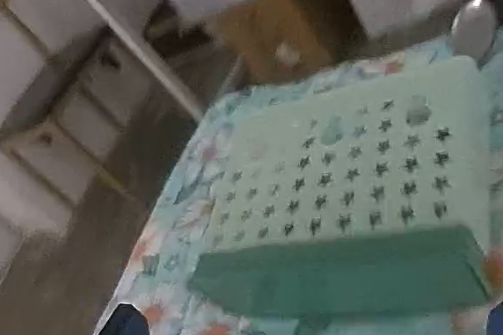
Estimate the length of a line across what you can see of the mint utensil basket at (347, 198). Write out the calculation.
Actual span ≈ 14.8 cm
Edge pixels: (338, 89), (341, 315)
Span in pixels = √((341 - 338)² + (315 - 89)²) = 226 px
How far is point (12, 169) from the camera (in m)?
1.525
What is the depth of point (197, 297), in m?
0.397
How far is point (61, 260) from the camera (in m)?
1.558
